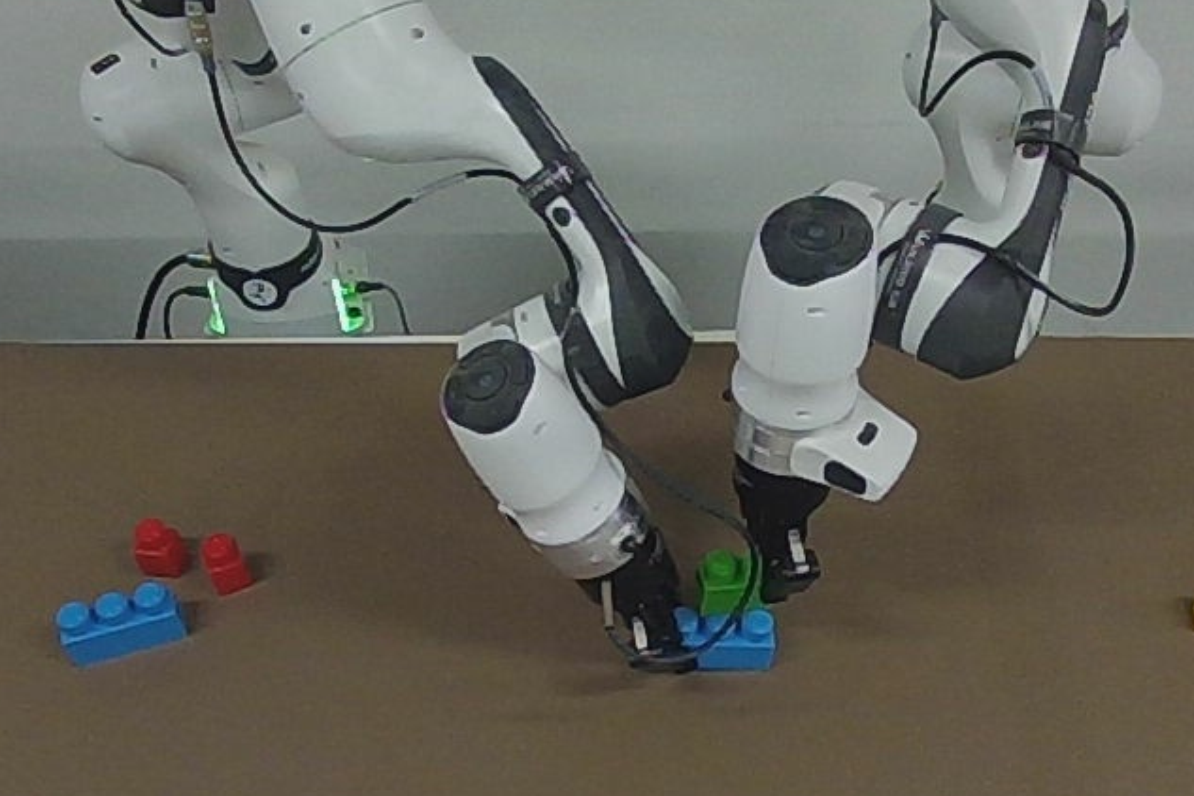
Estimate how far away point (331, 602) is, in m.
1.042
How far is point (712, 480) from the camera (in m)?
1.133
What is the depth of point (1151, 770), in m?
0.955
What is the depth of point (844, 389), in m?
0.766
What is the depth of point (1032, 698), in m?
0.997
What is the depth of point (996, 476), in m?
1.138
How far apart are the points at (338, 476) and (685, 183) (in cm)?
96.2
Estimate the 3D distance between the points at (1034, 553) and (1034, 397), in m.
0.211
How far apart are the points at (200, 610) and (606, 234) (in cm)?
50.8
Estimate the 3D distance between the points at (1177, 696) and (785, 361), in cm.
51.2
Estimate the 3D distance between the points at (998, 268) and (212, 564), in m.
0.711
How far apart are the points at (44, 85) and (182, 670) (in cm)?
111.2
